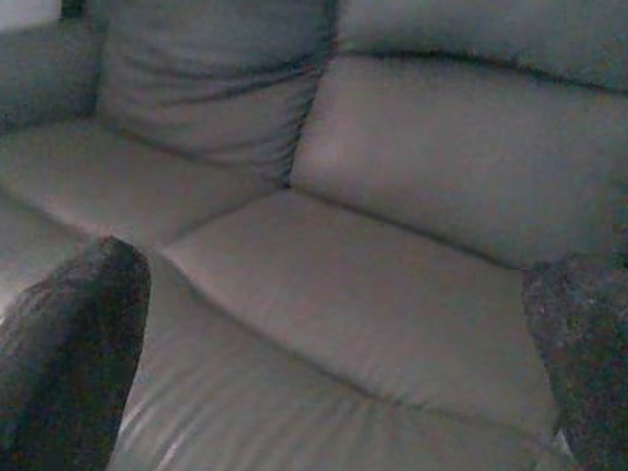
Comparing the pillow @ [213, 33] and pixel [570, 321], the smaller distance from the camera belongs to pixel [570, 321].
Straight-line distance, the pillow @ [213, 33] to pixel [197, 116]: 14.5 cm.
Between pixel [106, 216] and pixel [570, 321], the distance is 85.7 cm.
